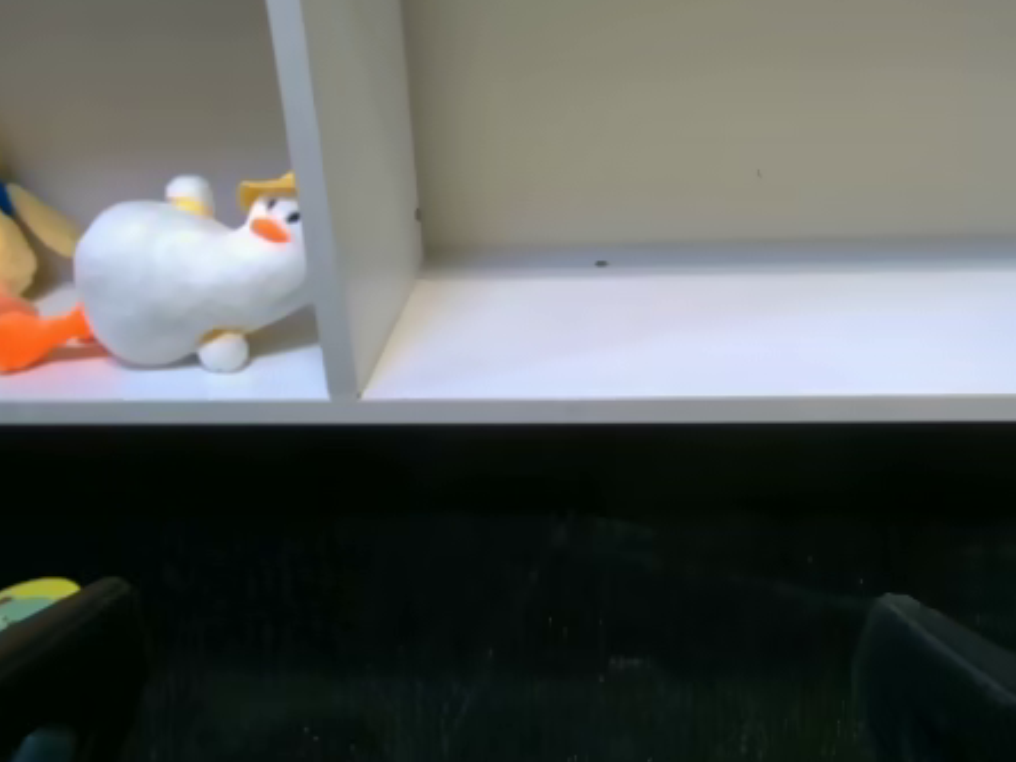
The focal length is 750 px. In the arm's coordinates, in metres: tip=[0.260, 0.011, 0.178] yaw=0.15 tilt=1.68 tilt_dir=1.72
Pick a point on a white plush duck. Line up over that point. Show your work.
White plush duck: pixel (188, 282)
Going straight down, the gripper lands: below the picture
Gap right in the picture ≈ -0.171 m
Gap up in the picture ≈ 0.245 m
Picture right, in the arm's axes = (cos(yaw), sin(yaw)) = (cos(0.15), sin(0.15)) = (0.989, 0.149)
Picture up, in the arm's axes = (-sin(yaw), cos(yaw)) = (-0.149, 0.989)
Move = gap right × picture right + gap up × picture up = -0.171 × (0.989, 0.149) + 0.245 × (-0.149, 0.989) = (-0.206, 0.217) m
New position = tip + move = (0.260, 0.011) + (-0.206, 0.217) = (0.054, 0.228) m
Distance to move = √((-0.206)² + 0.217²) = 0.299 m
Lined up before the move (within 0.02 m)? 0.299 ≥ 0.02, so no
